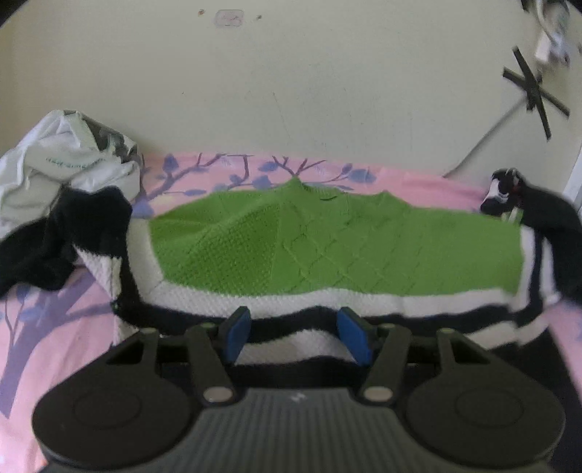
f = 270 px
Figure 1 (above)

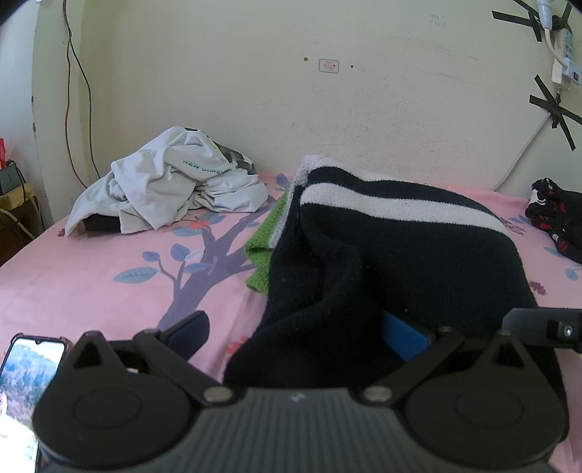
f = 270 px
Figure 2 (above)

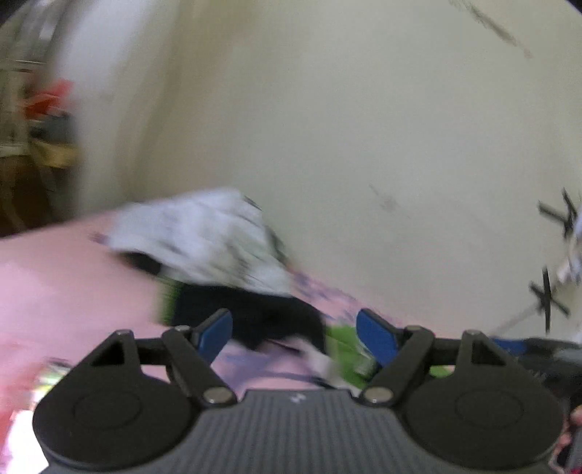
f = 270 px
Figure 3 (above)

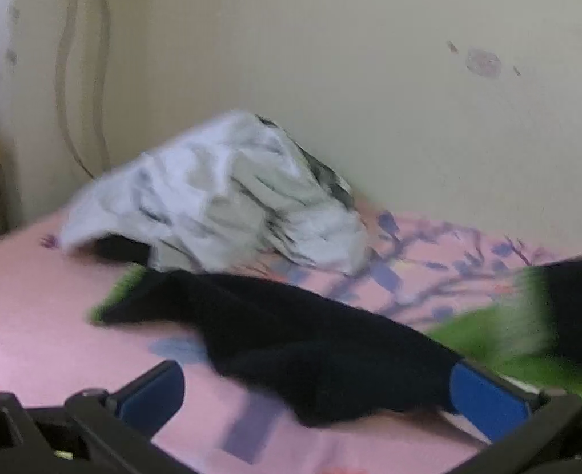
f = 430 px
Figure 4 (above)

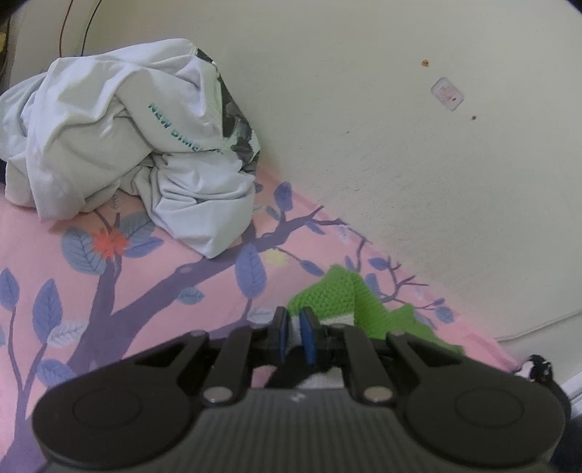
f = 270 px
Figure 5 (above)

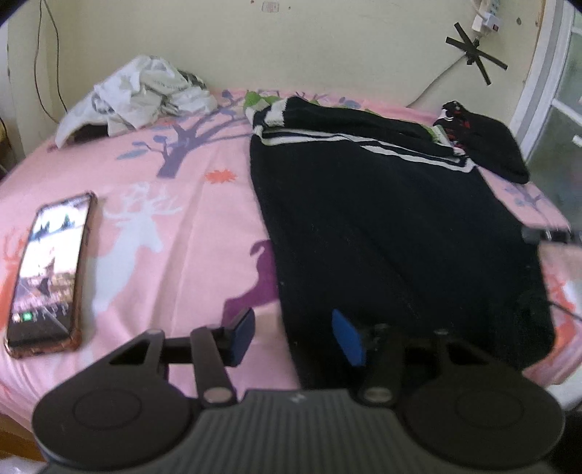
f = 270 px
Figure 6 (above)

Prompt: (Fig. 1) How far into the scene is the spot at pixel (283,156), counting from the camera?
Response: 38.0 cm

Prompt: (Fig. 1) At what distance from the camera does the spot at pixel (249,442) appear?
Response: 4.4 cm

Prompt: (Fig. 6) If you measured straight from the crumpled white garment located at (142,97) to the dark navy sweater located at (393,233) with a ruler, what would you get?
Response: 42.6 cm

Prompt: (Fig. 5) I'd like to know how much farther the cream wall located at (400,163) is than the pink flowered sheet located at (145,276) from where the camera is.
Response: 13.0 cm

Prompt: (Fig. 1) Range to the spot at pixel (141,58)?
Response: 25.9 cm

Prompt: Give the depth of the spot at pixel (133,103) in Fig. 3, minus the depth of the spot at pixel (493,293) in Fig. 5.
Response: 11.9 cm

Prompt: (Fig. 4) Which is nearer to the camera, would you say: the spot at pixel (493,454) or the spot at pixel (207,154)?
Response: The spot at pixel (493,454)

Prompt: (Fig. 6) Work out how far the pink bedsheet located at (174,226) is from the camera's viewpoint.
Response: 21.1 cm

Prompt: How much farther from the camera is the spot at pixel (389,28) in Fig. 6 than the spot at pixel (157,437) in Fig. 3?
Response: 39.3 cm

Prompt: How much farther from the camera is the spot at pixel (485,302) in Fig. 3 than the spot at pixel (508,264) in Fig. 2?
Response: 35.7 cm

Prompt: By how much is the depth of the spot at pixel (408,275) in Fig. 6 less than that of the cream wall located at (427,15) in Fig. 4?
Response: 21.2 cm

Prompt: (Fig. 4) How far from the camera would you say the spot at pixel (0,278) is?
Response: 31.9 cm

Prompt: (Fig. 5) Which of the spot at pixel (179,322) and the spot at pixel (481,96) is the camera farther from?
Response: The spot at pixel (481,96)

